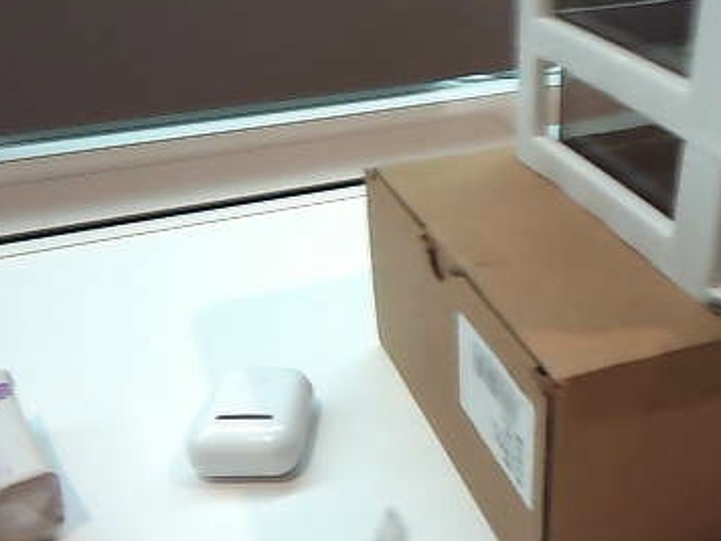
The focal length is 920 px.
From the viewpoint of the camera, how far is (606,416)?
266mm

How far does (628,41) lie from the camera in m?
0.316

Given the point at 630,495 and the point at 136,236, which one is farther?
the point at 136,236

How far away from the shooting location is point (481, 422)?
315 mm

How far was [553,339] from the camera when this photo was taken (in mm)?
271

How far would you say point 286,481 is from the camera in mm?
358

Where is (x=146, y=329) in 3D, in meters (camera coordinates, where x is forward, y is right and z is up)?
(0.463, -0.103, -0.028)

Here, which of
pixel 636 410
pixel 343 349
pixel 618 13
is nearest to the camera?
pixel 636 410

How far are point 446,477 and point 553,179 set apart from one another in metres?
0.125

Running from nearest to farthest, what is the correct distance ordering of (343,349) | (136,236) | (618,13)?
(618,13)
(343,349)
(136,236)

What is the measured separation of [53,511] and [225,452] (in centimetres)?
6.0

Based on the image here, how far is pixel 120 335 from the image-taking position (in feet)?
1.504

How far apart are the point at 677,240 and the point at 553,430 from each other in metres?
0.077

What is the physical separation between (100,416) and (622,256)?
229 mm

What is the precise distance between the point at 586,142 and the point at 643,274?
75 millimetres

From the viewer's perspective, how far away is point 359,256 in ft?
1.680

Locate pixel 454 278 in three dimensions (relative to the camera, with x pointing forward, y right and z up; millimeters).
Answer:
(318, 33, -3)

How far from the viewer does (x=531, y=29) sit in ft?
1.191

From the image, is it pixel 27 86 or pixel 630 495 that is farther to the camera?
pixel 27 86

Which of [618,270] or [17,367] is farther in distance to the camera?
[17,367]

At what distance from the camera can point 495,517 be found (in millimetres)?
320

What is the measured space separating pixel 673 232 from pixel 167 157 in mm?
439

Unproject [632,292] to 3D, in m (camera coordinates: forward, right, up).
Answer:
(0.292, 0.088, -0.007)
